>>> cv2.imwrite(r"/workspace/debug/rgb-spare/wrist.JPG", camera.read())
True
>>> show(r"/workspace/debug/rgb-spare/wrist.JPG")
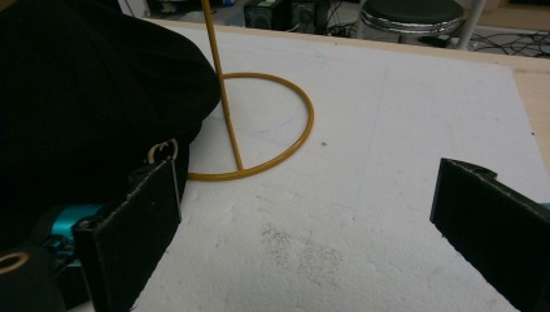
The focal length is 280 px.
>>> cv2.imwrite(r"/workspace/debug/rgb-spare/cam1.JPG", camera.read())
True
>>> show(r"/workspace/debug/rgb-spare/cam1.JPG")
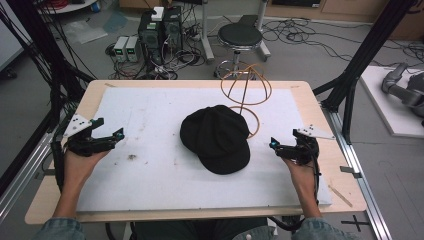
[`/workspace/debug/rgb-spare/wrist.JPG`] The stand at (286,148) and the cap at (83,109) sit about 5.4 inches from each other.
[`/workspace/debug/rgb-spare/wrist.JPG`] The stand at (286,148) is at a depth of 9.0 inches.
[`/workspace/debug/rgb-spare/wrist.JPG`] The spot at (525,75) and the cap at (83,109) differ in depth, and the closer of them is the cap at (83,109).
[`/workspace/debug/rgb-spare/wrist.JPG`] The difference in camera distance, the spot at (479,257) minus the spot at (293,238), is -3.8 inches.
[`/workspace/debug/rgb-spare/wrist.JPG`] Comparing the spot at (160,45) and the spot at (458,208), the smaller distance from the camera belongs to the spot at (458,208).
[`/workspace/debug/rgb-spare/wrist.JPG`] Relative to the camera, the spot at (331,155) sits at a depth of 8.7 inches.
